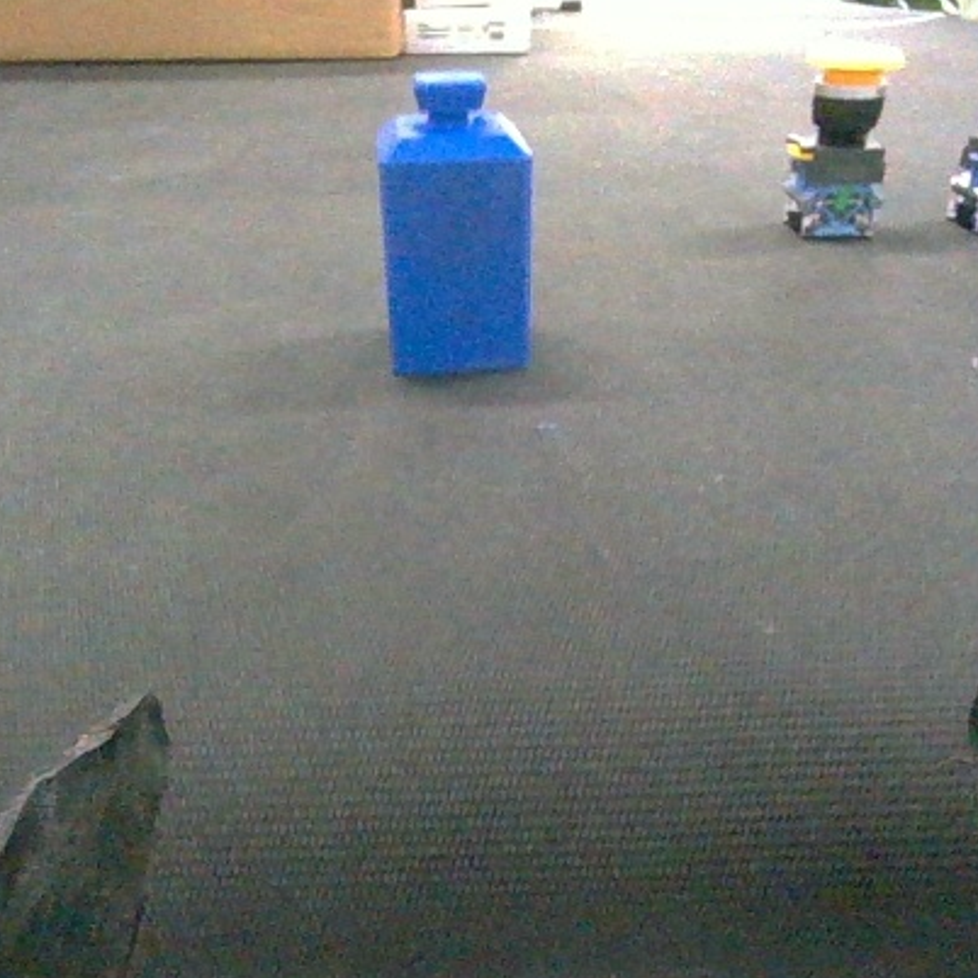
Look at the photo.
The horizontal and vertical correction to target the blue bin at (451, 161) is 16 millimetres left and 11 millimetres up.
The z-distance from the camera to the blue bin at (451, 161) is 289 millimetres.
